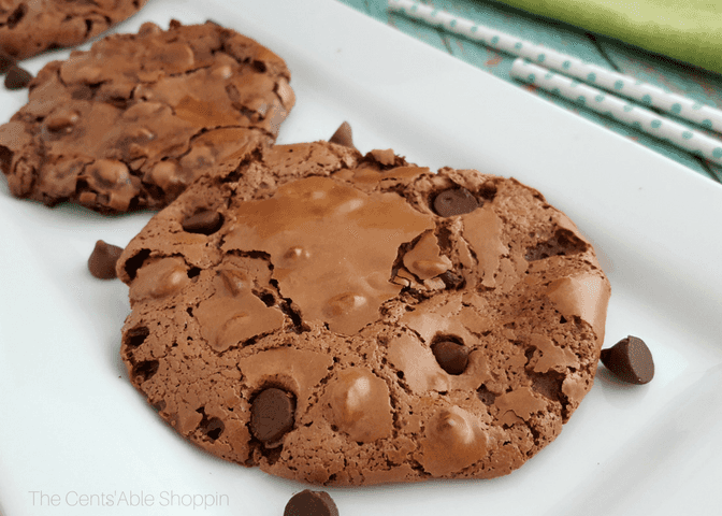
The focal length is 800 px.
Estimate, in the real 3D scene, the distance from the chocolate chip at (x=630, y=360) to the chocolate cookie at (x=362, y=318). Reply in plain English. Answer: The distance is about 5.0 cm.
Length of the chocolate cookie at (x=362, y=318)? Reply in plain English. Answer: Roughly 8.9 cm.
Judging by the image, how wide do you think the chocolate chip at (x=630, y=360) is? Reply in plain English. Answer: Best guess: 1.1 cm.
